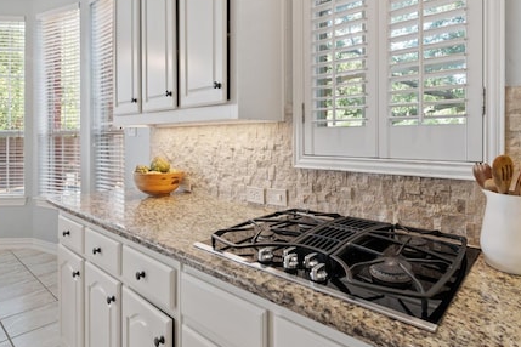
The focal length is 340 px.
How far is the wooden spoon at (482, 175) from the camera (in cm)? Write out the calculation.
Edge pixels: (482, 162), (482, 188)
Real span across the view ≈ 7.6 cm
Span in pixels = 188 - 162 = 26 px
Depth = focal length × real span / span in pixels = 340 × 7.6 / 26 = 99.4 cm
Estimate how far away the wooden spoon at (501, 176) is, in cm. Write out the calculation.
Edge pixels: (503, 154), (503, 194)
Real span across the view ≈ 10.7 cm
Span in pixels = 194 - 154 = 40 px
Depth = focal length × real span / span in pixels = 340 × 10.7 / 40 = 90.9 cm
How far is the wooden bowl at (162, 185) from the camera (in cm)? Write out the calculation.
Edge pixels: (134, 179), (184, 176)
Real span across the view ≈ 28.8 cm
Span in pixels = √((184 - 134)² + (179 - 176)²) = 50 px
Depth = focal length × real span / span in pixels = 340 × 28.8 / 50 = 195.8 cm
